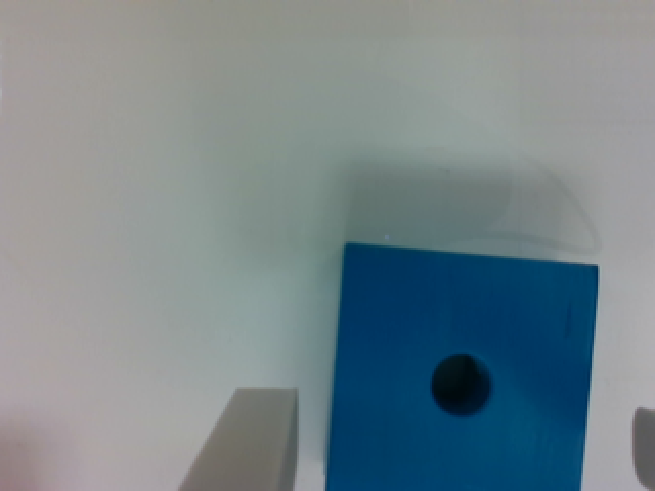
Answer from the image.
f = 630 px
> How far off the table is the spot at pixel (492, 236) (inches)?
about 0.0 inches
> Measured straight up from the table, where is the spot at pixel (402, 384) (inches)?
about 1.1 inches
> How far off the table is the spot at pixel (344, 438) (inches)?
about 1.1 inches
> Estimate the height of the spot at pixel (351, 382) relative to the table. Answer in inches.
about 1.1 inches
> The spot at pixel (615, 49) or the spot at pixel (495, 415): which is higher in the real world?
the spot at pixel (495, 415)
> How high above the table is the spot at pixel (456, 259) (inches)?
about 1.1 inches
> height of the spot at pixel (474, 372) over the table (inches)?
about 0.7 inches
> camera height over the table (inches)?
about 7.6 inches
